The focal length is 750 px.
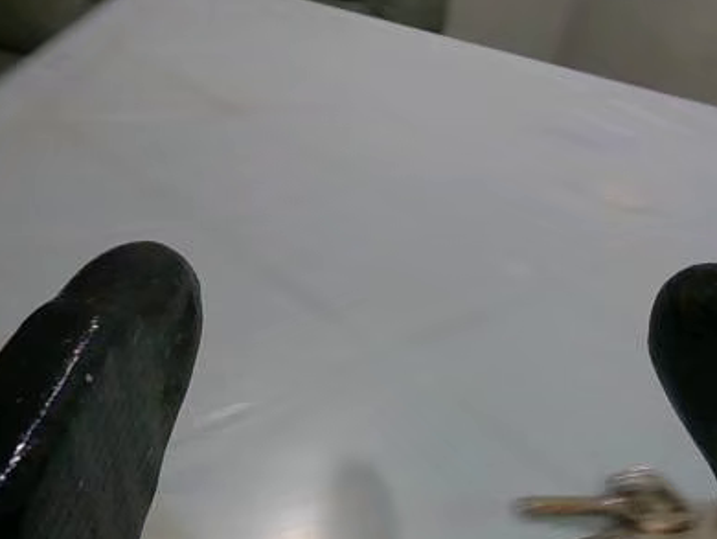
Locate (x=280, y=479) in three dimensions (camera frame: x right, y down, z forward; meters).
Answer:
(-0.023, 0.062, 0.227)

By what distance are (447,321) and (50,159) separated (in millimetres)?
207

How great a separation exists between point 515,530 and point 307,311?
0.118 metres

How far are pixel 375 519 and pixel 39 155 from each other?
0.250 meters

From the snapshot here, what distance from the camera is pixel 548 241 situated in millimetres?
416

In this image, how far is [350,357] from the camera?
0.284 metres

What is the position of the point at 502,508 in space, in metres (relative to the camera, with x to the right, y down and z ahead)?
(0.045, 0.075, 0.237)

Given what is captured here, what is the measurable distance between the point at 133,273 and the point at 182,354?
0.49 inches

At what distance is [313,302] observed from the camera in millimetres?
310

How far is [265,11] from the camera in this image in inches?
29.65

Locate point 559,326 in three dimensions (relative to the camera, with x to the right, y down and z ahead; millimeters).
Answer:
(92, 26, 338)

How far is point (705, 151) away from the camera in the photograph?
0.703m

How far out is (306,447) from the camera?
0.787 ft

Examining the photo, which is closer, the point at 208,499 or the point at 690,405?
the point at 690,405

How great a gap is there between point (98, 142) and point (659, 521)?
31.4 cm

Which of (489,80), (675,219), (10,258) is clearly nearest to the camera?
(10,258)

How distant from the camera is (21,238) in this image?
301 millimetres

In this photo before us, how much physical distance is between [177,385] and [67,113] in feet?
1.186

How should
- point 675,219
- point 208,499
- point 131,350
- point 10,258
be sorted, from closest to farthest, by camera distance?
point 131,350
point 208,499
point 10,258
point 675,219

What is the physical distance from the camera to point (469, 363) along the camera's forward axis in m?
0.298

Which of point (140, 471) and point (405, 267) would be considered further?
point (405, 267)

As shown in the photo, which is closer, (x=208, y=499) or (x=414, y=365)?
(x=208, y=499)

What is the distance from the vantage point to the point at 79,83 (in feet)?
1.485
